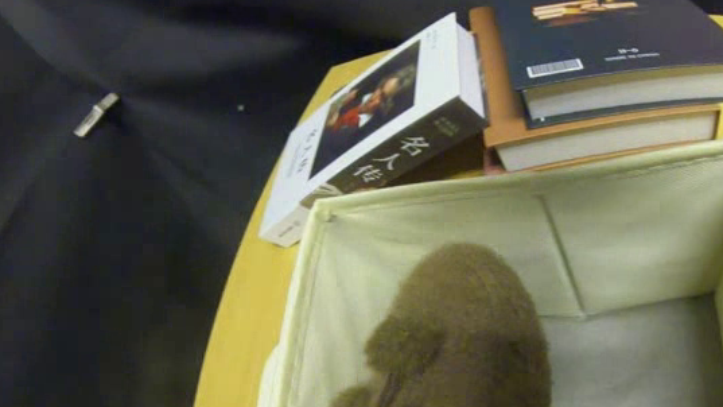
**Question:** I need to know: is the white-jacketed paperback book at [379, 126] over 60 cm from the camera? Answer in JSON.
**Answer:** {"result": false}

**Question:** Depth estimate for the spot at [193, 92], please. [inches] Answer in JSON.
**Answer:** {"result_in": 31.7}

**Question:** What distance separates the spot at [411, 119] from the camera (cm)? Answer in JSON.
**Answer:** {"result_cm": 33.8}

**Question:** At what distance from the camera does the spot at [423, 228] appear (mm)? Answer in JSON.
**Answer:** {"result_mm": 205}

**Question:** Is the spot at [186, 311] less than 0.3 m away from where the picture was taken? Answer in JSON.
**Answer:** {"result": false}

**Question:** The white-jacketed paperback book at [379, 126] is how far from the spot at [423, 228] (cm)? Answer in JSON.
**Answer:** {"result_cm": 19.4}

